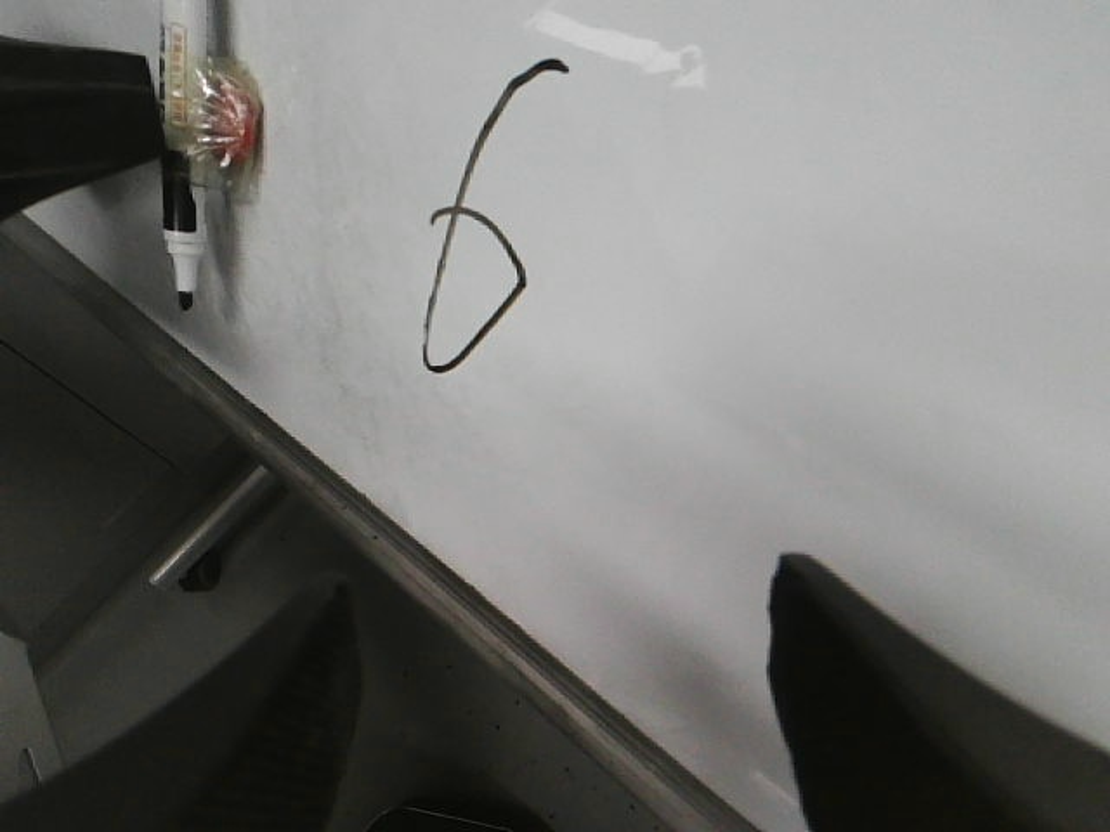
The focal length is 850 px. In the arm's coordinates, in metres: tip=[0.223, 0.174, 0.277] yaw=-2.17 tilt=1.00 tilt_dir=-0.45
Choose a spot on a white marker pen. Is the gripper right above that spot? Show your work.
White marker pen: at (186, 39)
Going straight down, the gripper lands at: (698, 824)
Gap right in the image ~ -0.131 m
Gap up in the image ~ 0.233 m
Image right, in the arm's axes = (cos(yaw), sin(yaw)) = (cos(-2.17), sin(-2.17)) = (-0.564, -0.826)
Image up, in the arm's axes = (-sin(yaw), cos(yaw)) = (0.826, -0.564)
Move = gap right * image right + gap up * image up = -0.131 * (-0.564, -0.826) + 0.233 * (0.826, -0.564) = (0.266, -0.023) m
New position = tip + move = (0.223, 0.174) + (0.266, -0.023) = (0.489, 0.151) m
Length of the move = sqrt(0.266**2 + (-0.023)**2) = 0.267 m
Lined up (within 0.02 m)? 0.267 >= 0.02, so no
